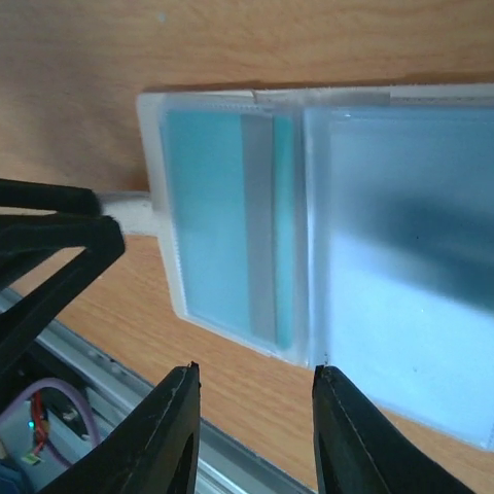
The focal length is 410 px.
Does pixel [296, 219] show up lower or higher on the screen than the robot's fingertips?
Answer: higher
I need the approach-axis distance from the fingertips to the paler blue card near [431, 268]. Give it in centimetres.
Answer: 2.4
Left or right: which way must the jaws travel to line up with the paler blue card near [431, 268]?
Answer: right
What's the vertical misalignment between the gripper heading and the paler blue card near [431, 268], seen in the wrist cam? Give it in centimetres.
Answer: up 1.9
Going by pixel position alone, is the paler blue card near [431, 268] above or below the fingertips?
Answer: above
